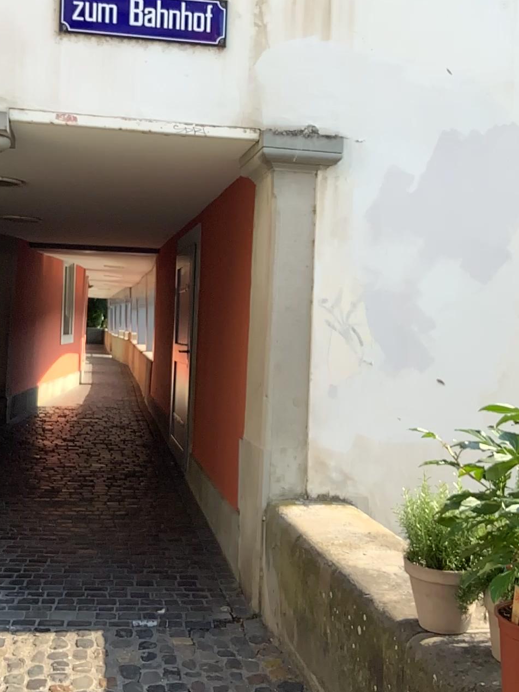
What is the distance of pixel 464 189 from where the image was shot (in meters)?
4.26

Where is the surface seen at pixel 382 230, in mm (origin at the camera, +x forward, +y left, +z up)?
(4189, -586, 551)

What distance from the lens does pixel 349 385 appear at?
4171 millimetres

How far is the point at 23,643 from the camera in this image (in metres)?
3.60

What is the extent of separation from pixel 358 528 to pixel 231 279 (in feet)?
6.11

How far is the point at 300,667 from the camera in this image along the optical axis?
3.45 metres

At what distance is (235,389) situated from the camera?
4.81m

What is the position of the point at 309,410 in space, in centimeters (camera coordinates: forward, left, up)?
(413, -23, -30)

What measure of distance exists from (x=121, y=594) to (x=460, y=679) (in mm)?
2435

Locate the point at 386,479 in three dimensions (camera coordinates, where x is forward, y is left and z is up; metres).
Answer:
(4.16, -0.60, -0.63)

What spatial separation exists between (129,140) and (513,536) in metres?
2.87

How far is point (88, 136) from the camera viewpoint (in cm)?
411

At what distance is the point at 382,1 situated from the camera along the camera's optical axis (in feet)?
13.6

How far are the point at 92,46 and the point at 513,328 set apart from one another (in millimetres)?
2399

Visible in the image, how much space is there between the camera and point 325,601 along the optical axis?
3154mm

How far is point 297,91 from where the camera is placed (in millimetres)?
4093
